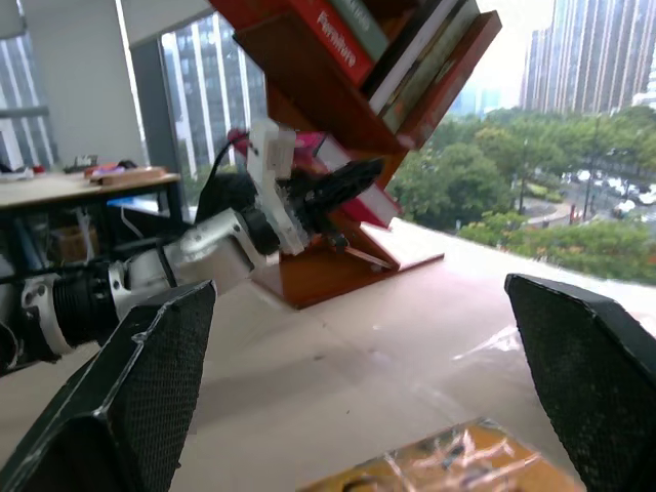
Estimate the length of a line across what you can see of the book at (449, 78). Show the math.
Physical size ~ 3.2 cm
Opposite edges: (440, 72), (463, 88)
Size in the image = sqrt((463 - 440)**2 + (88 - 72)**2) = 28 px
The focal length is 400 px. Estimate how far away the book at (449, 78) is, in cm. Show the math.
Depth = focal length * physical size / size in the image = 400 * 3.2 / 28 = 45.7 cm
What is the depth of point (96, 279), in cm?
30.2
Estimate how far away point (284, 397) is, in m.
0.33
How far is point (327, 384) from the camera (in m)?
0.34
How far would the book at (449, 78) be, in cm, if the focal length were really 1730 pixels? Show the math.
Depth = focal length * physical size / size in the image = 1730 * 3.2 / 28 = 197.7 cm
